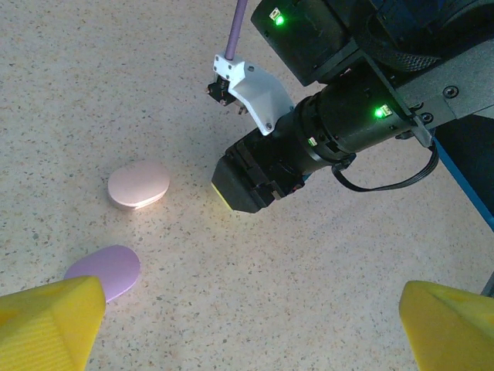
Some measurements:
Estimate the camera's range to the purple case @ column 106, row 270. Use meters. Approximately 0.242 m
I'm about to grab the pink case @ column 139, row 185. How wide is it, in meters? Approximately 0.059 m
What's the length of the vector from the pink case @ column 139, row 185 to the purple case @ column 106, row 270, in meters? Approximately 0.082 m
